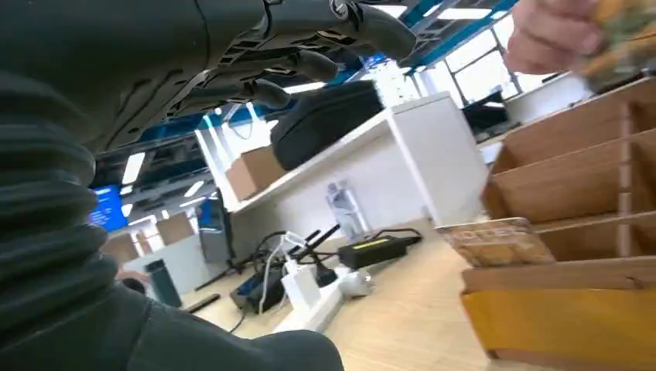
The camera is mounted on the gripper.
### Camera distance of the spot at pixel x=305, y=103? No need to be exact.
690 millimetres

